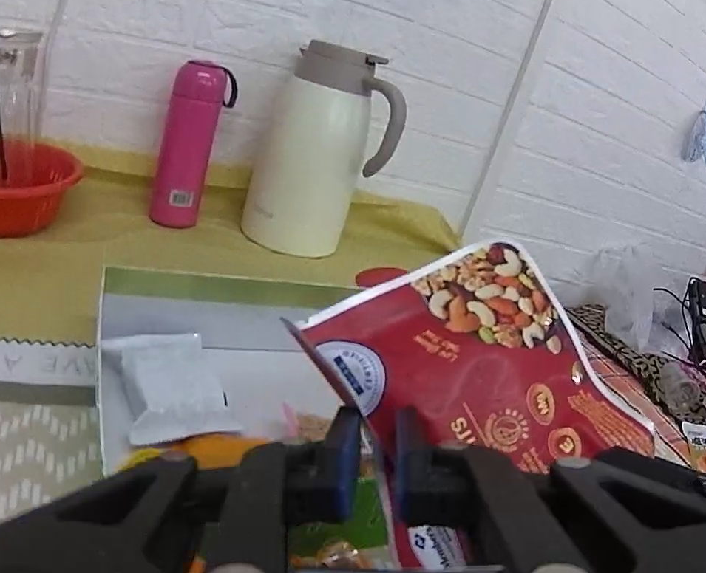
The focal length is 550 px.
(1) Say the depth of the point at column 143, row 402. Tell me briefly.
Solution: Close to 327 millimetres.
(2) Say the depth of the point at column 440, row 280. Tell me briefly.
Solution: Close to 183 millimetres.
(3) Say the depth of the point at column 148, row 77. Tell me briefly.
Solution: Close to 620 millimetres.
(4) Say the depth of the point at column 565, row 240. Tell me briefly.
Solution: Close to 1006 millimetres.
